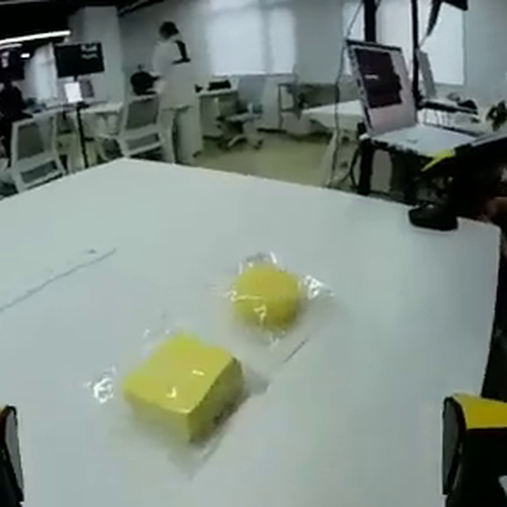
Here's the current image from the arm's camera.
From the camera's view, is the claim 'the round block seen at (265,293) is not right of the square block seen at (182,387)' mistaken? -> Yes.
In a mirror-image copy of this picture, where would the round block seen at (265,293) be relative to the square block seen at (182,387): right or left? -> Left.
